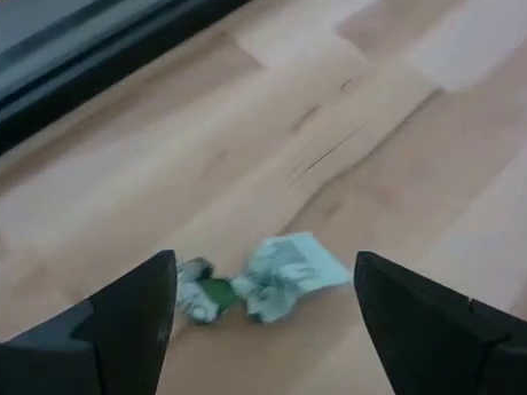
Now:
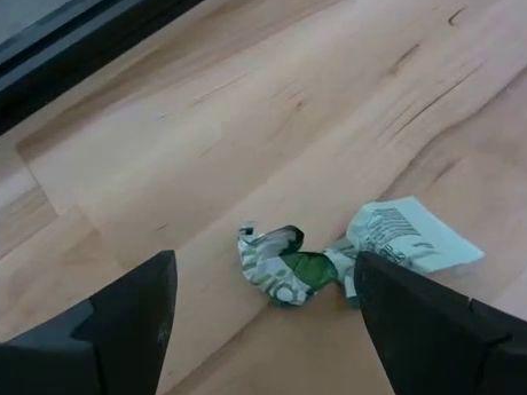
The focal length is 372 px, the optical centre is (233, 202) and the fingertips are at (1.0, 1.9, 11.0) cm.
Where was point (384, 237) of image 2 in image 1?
[277, 264]
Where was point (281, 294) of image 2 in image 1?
[195, 314]
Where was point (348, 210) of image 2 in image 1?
[254, 243]
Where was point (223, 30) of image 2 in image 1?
[159, 91]
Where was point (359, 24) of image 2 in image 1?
[270, 89]
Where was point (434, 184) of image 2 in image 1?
[324, 221]
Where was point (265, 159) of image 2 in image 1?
[190, 202]
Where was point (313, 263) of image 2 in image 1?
[220, 287]
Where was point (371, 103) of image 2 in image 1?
[278, 154]
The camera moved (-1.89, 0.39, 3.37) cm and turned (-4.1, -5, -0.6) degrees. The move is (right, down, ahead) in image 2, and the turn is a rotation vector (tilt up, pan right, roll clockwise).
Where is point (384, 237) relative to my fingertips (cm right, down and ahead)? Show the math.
In image 1: (277, 264)
Lens distortion: small
Without the rotation = (277, 264) rotated by (4.1, 5, 0.6) degrees = (309, 238)
Parallax in x = 309 − 384 = -75 px
Pixels from centre = 309 − 233 = 76 px
Depth = (focal length × move right − pixels from centre × move ahead) ÷ parallax = (372 × (-1.89) − 76 × 3.37) ÷ (-75) = (-703.08 − 256.12) ÷ (-75) = -959.2 ÷ (-75) = 12.8 cm
Right of the camera = (x − centre x) × depth ÷ focal length = (384 − 233) × 12.8 ÷ 372 = 5.2 cm
Down from the camera = (y − centre y) × depth ÷ focal length = (237 − 202) × 12.8 ÷ 372 = 1.2 cm
From the fingertips = (right, down, depth) − fingertips = (5.2, 1.2, 12.8) − (1.0, 1.9, 11.0) = (4.2, -0.7, 1.8) cm
If I closed now, would that point be between the fingertips? no
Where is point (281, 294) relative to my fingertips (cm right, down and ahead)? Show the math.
In image 1: (195, 314)
Lens distortion: small
Without the rotation = (195, 314) rotated by (4.1, 5, 0.6) degrees = (227, 285)
Parallax in x = 227 − 281 = -54 px
Pixels from centre = 227 − 233 = -6 px
Depth = (focal length × move right − pixels from centre × move ahead) ÷ parallax = (372 × (-1.89) − (-6) × 3.37) ÷ (-54) = (-703.08 − (-20.22)) ÷ (-54) = -682.86 ÷ (-54) = 12.6 cm
Right of the camera = (x − centre x) × depth ÷ focal length = (281 − 233) × 12.6 ÷ 372 = 1.6 cm
Down from the camera = (y − centre y) × depth ÷ focal length = (294 − 202) × 12.6 ÷ 372 = 3.1 cm
From the fingertips = (right, down, depth) − fingertips = (1.6, 3.1, 12.6) − (1.0, 1.9, 11.0) = (0.6, 1.2, 1.6) cm
If I closed now, would that point be between the fingertips? maybe
